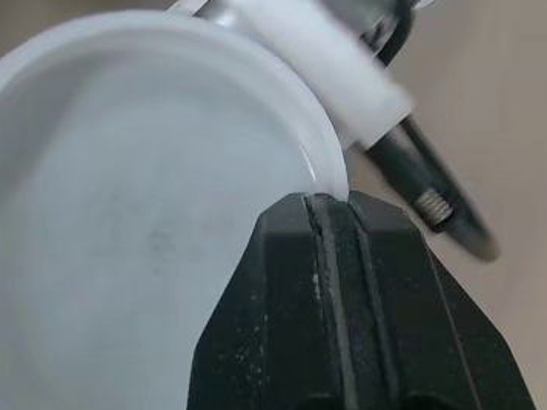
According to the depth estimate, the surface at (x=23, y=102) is 9.4 cm from the camera.
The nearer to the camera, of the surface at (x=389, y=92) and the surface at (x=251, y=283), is the surface at (x=251, y=283).
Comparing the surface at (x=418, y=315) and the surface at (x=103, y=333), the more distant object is the surface at (x=103, y=333).
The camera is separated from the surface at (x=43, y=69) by 9.3 cm.
